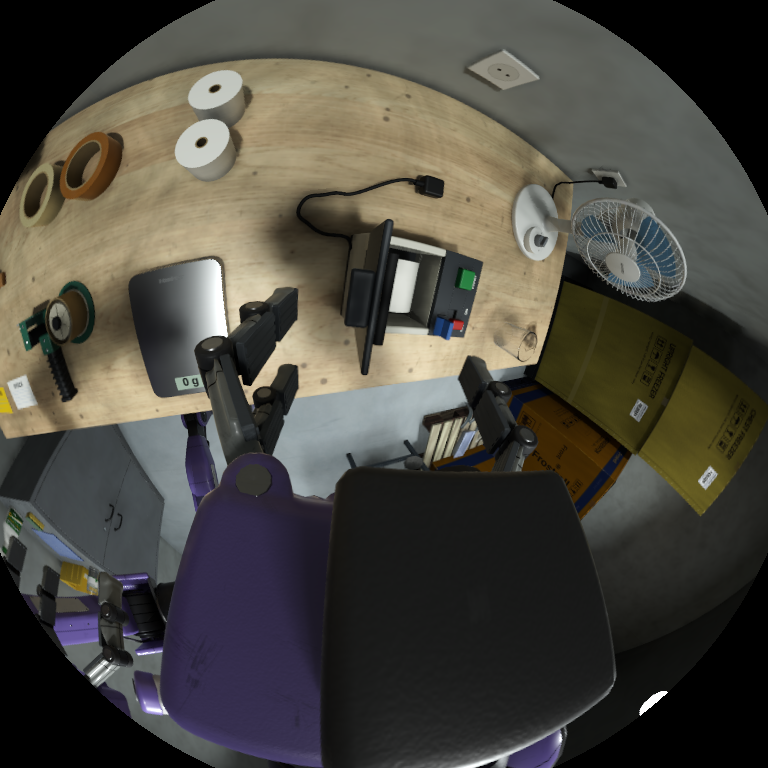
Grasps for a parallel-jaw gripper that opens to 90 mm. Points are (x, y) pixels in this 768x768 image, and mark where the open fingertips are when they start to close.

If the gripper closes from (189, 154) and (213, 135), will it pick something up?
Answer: No

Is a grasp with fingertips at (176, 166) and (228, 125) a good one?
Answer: Yes

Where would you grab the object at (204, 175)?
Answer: [[179, 171], [235, 131]]

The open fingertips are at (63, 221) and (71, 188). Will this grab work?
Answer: No

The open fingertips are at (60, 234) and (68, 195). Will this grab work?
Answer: No

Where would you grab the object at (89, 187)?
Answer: [[76, 214], [87, 174]]

